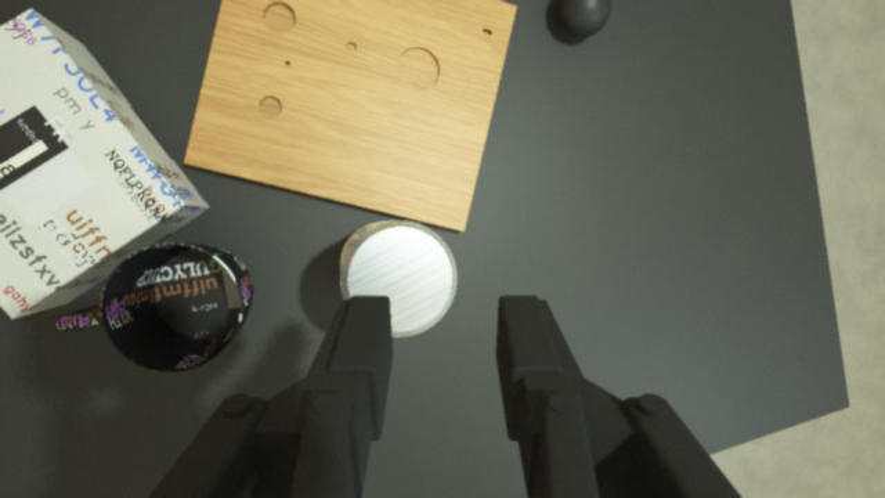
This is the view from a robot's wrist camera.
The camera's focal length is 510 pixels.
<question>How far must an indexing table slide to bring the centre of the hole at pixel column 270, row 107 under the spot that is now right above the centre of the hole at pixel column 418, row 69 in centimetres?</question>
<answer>11.3</answer>
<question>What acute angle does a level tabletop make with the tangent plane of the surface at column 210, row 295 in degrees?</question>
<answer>0</answer>
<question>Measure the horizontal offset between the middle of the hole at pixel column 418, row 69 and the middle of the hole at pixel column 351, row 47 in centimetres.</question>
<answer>5.2</answer>
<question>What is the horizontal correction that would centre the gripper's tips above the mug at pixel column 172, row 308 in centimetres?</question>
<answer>12.5</answer>
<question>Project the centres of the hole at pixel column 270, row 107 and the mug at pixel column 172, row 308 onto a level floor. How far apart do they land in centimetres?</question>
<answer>14.3</answer>
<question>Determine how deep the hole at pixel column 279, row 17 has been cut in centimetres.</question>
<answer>0.7</answer>
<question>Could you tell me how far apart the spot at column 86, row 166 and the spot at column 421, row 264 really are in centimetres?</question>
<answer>20.8</answer>
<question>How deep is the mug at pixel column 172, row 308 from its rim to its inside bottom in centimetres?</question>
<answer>7.0</answer>
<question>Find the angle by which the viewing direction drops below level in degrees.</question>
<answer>78</answer>
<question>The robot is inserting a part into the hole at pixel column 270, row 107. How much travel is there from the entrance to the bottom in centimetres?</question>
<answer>0.6</answer>
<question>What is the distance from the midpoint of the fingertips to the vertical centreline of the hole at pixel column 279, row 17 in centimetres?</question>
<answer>18.6</answer>
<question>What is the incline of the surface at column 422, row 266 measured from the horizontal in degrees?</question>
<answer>0</answer>
